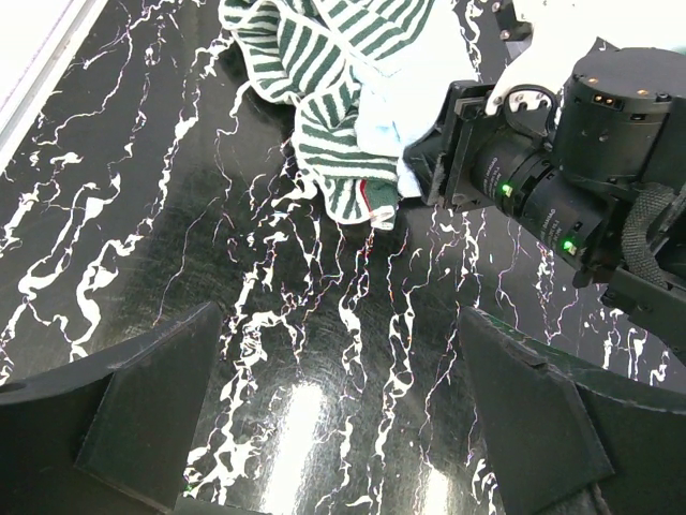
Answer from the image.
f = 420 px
Prompt: If you measured straight from the pale blue towel at pixel [399, 97] to the dark-and-white striped towel at pixel [323, 59] with a ruler, what would you get?
A. 14.8 cm B. 8.6 cm
Response: B. 8.6 cm

Prompt: Give the depth of the point at [30, 133] relative to the camera.
A. 69.2 cm B. 35.1 cm
Response: B. 35.1 cm

Prompt: Are the camera and the dark-and-white striped towel at pixel [323, 59] separated by more than 18 cm?
A. Yes B. No
Response: A. Yes

Prompt: distance from camera to the pale blue towel at pixel [399, 97]?
A. 8.0 cm B. 37.2 cm C. 17.2 cm
Response: B. 37.2 cm

Prompt: Report the depth value at the point at [261, 122].
A. 41.8 cm B. 69.6 cm C. 25.0 cm
Response: A. 41.8 cm

Prompt: As seen in the photo, which lies farther from the camera: the point at [532, 333] or the point at [80, 465]?
A. the point at [80, 465] B. the point at [532, 333]
Response: B. the point at [532, 333]

Prompt: Could you work out the distance between the point at [30, 133] and the point at [85, 149]?
A. 16.6 cm B. 10.6 cm C. 6.7 cm D. 4.3 cm
Response: D. 4.3 cm

Prompt: Let me know the depth of the point at [45, 318].
A. 22.3 cm B. 32.3 cm
Response: B. 32.3 cm

